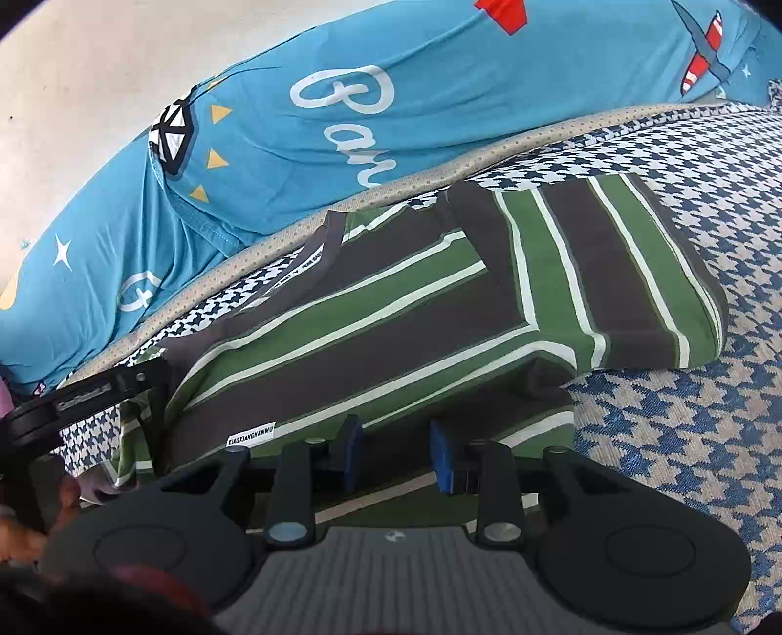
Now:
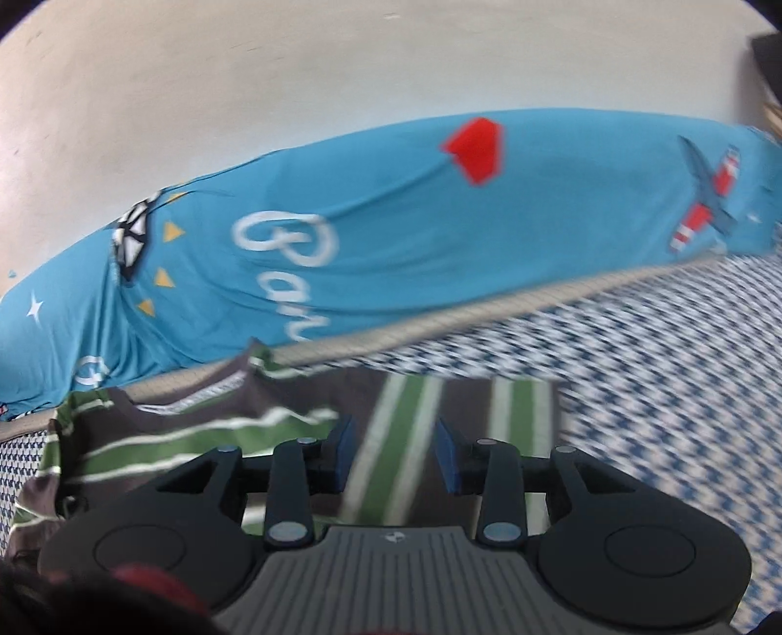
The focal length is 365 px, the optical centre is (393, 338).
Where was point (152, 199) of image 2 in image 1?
[184, 97]
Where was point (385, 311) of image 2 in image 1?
[451, 146]
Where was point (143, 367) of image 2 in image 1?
[201, 261]
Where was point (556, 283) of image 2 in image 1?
[593, 114]
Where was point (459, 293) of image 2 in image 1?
[514, 124]
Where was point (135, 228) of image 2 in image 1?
[173, 124]
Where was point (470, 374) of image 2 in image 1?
[550, 180]
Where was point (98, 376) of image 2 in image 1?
[147, 294]
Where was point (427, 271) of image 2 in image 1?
[483, 106]
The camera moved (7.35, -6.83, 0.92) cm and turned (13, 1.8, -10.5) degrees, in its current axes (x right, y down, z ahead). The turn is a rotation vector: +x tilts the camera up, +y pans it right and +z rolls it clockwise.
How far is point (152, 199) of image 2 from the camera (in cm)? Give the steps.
Match in image 1: (184, 97)
Lens distortion: too large to triangulate
Depth by eye ≈ 29.0 cm
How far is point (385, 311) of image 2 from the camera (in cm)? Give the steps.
Match in image 1: (451, 146)
Lens distortion: too large to triangulate
Depth by eye ≈ 31.4 cm
